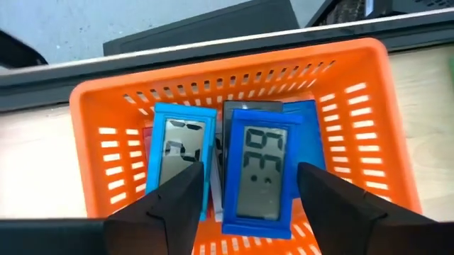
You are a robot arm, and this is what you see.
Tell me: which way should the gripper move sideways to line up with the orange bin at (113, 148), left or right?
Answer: Left
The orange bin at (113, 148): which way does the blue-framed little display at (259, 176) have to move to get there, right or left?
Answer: Left
